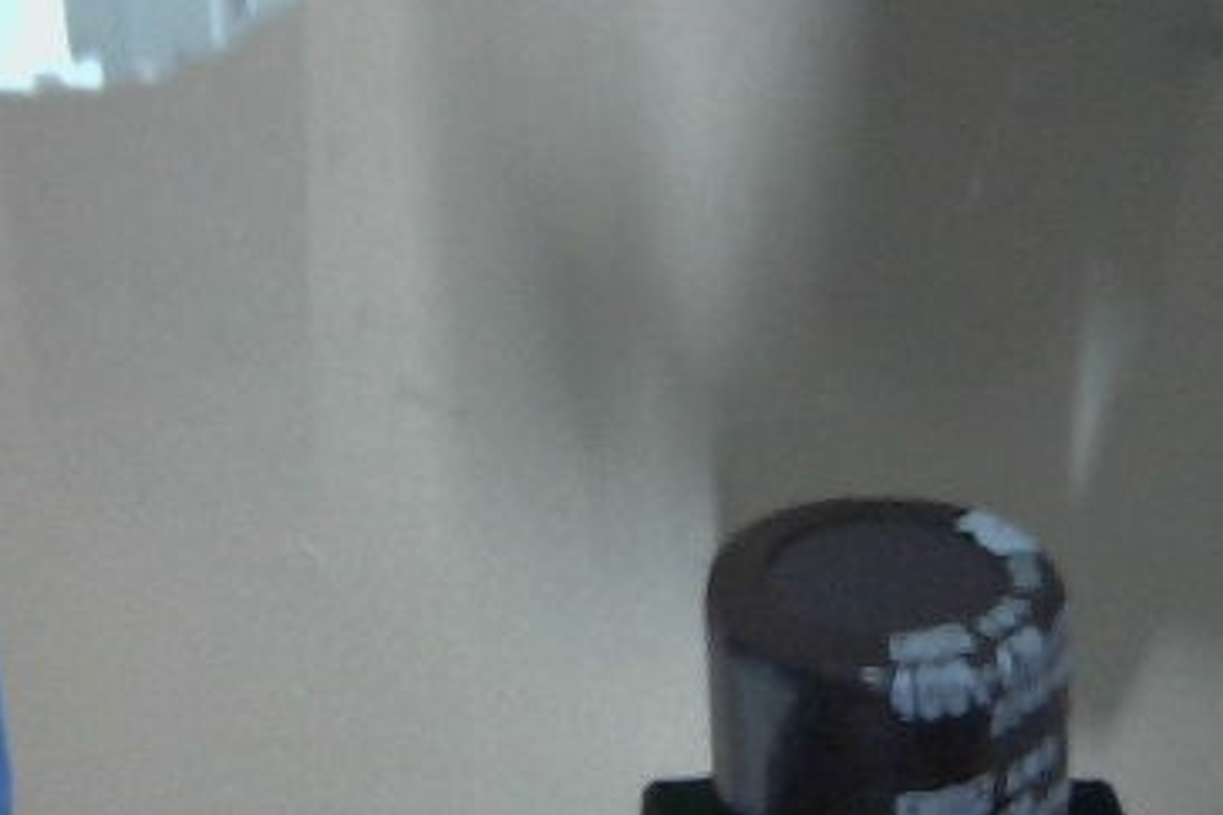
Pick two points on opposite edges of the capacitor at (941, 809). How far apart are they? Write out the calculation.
Real size ≈ 2.8 cm
Endpoints: (726, 809), (1062, 809)
Size in the image = 1062 - 726 = 336 px
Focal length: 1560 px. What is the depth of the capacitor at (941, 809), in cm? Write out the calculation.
Depth = focal length · real size / size in the image = 1560 · 2.8 / 336 = 13.0 cm
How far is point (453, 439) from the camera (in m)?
0.181
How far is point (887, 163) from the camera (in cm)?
16.1
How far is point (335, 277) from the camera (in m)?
0.177
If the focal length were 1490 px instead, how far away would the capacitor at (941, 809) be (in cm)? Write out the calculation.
Depth = focal length · real size / size in the image = 1490 · 2.8 / 336 = 12.4 cm
